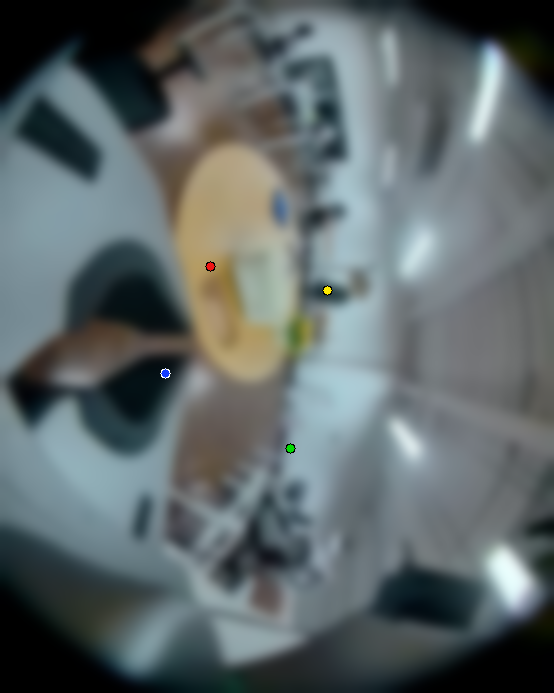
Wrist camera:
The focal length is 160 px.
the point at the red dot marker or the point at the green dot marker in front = point at the red dot marker
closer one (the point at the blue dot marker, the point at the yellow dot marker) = point at the blue dot marker
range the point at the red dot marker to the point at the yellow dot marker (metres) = 4.42
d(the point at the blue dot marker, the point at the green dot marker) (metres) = 5.25
